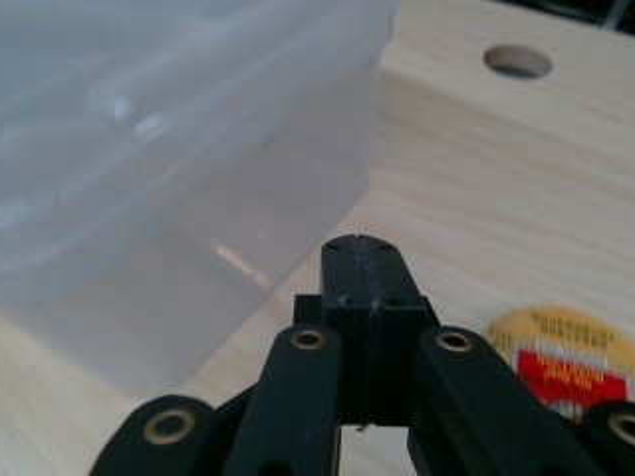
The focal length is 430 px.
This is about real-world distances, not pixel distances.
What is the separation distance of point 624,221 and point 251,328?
0.20m

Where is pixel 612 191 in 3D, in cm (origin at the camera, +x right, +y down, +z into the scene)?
(16.3, -2.6, 23.9)

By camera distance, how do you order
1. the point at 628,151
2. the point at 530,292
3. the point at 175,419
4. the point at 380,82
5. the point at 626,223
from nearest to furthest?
the point at 175,419, the point at 530,292, the point at 626,223, the point at 628,151, the point at 380,82

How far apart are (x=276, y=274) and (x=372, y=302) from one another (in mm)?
120

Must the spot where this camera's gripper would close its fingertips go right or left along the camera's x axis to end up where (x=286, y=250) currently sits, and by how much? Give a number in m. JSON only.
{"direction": "left", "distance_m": 0.022}

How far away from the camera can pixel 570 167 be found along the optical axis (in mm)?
252

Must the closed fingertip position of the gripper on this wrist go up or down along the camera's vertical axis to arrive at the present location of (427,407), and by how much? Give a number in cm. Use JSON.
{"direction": "down", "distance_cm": 2.1}

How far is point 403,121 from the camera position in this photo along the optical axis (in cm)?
28.1

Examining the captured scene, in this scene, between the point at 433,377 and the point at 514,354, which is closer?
the point at 433,377

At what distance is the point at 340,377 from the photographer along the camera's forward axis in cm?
6.3

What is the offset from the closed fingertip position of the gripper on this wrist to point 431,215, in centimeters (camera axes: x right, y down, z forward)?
(5.3, -1.9, 11.9)

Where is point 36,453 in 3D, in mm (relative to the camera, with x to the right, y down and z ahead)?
(-107, 82, 162)

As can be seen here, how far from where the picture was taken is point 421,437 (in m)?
0.07

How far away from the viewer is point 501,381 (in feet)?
0.20

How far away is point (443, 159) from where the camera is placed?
0.26m

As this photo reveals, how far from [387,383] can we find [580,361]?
0.11m

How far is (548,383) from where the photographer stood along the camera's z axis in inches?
5.94

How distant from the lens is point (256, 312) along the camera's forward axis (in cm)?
19.6

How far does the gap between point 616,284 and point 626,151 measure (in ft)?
0.34

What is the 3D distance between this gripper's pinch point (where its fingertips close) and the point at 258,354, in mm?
90

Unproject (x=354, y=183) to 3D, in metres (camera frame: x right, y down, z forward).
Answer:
(0.019, -0.028, 0.223)

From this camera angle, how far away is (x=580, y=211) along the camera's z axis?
230mm

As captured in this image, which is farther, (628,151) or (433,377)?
(628,151)

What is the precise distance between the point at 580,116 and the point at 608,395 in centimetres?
20.2

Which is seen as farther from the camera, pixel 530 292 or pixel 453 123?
pixel 453 123

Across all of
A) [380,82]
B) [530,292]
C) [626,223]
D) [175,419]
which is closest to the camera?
[175,419]

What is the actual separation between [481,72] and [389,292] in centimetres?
28.7
